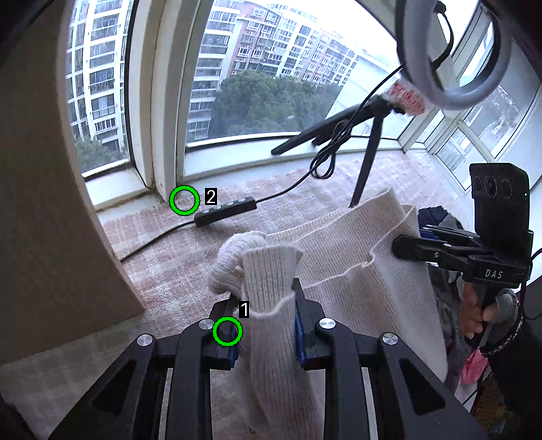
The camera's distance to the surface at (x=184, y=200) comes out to twenty-two centimetres.
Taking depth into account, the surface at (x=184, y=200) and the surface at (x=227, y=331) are eighteen centimetres apart.
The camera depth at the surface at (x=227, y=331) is eight centimetres.
